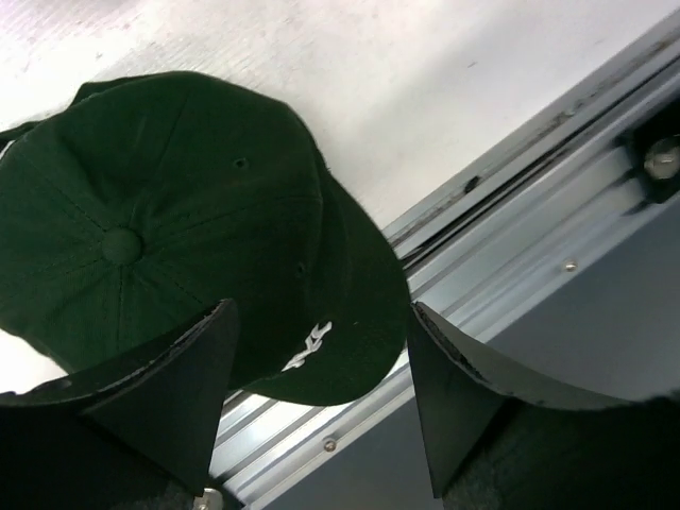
pixel <271, 459> depth beyond the cap @ <159, 234> (inches)	6.6
d(the cap @ <159, 234>, pixel <53, 33>) (inches)	6.4
distance from camera to pixel <45, 172> (inches)	6.4
pixel <244, 234> camera distance (inches)	7.0
pixel <328, 204> camera distance (inches)	9.5
pixel <45, 172>–pixel <244, 234> distance (inches)	3.2
range pixel <502, 301> to pixel <271, 459> (inches)	8.8
